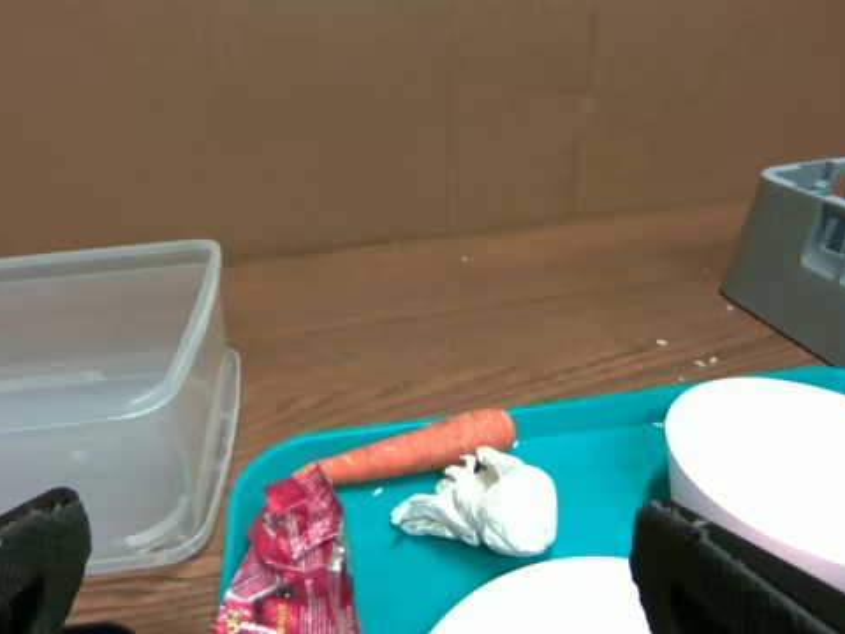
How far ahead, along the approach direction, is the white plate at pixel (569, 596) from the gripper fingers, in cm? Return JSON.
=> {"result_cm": 9.5}
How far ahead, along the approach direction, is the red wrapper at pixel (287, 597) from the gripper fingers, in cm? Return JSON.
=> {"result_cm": 9.6}
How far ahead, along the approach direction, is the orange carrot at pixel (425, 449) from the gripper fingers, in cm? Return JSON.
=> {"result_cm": 18.1}
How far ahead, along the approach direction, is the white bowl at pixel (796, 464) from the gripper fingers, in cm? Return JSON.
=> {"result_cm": 13.3}
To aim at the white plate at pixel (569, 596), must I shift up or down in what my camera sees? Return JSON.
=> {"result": "down"}
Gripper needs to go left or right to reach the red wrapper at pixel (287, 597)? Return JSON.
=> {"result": "left"}
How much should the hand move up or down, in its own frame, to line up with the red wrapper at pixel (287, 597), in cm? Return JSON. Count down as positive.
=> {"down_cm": 14.3}
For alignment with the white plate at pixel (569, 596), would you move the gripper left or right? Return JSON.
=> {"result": "right"}
